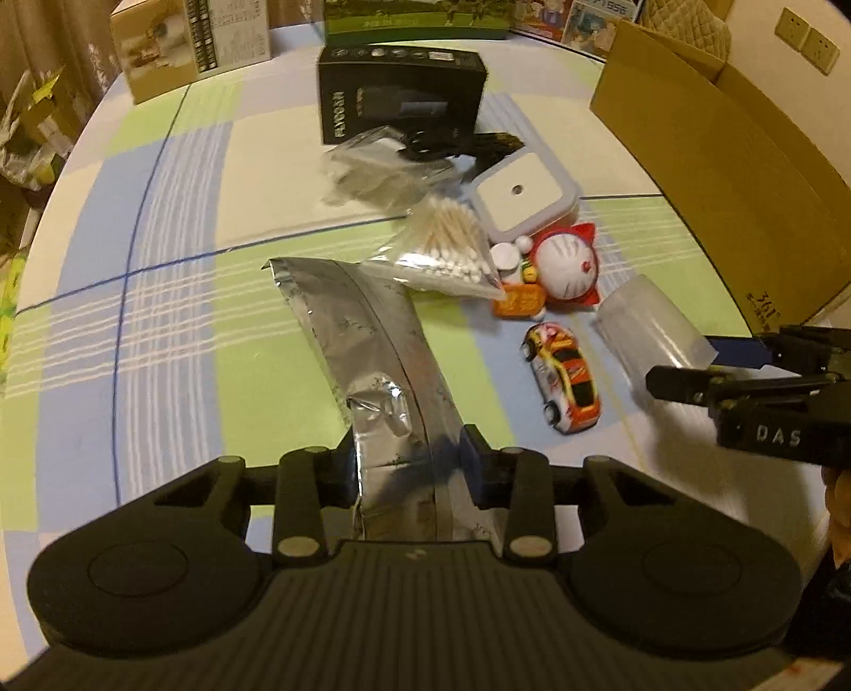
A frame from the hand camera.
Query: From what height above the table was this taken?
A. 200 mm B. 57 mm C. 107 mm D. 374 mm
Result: A
